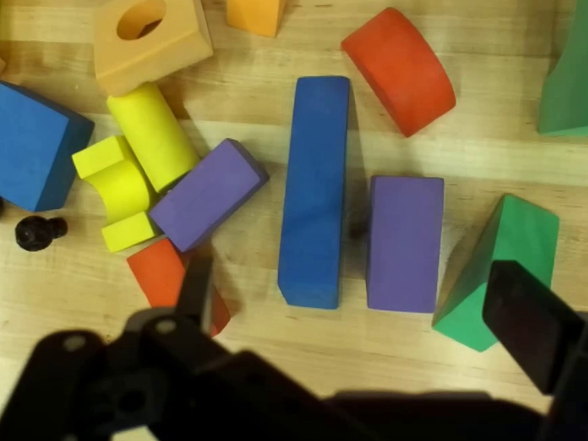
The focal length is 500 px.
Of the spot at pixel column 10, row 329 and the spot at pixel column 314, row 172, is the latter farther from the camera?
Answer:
no
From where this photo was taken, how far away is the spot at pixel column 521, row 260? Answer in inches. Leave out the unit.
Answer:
12.2
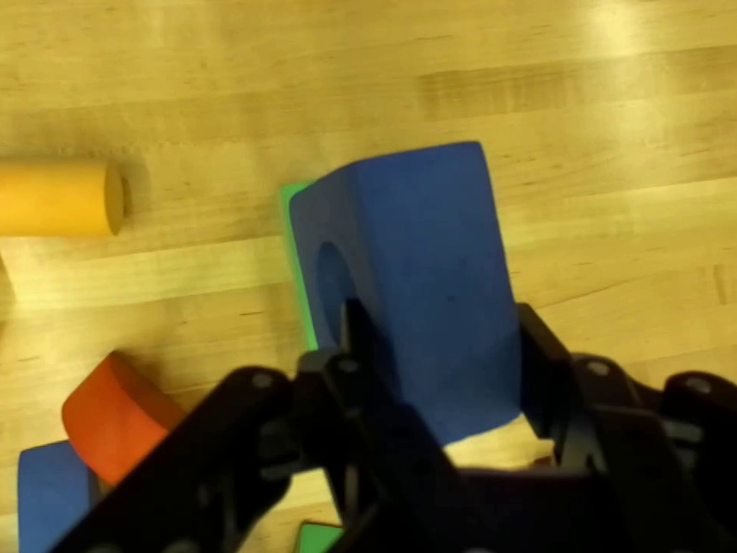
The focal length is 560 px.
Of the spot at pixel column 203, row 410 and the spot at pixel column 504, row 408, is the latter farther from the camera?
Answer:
yes
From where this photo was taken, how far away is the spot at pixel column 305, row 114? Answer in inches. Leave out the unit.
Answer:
12.0
